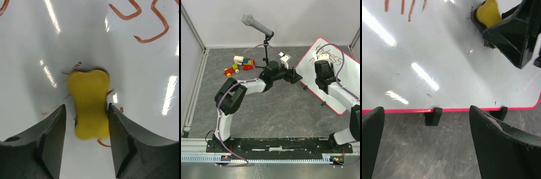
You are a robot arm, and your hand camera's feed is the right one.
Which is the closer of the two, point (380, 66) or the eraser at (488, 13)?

point (380, 66)

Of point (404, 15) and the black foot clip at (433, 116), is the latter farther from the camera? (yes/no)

Yes.

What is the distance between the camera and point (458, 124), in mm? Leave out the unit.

306

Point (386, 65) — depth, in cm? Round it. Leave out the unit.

20

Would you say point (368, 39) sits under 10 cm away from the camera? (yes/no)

No.

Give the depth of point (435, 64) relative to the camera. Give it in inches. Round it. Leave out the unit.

9

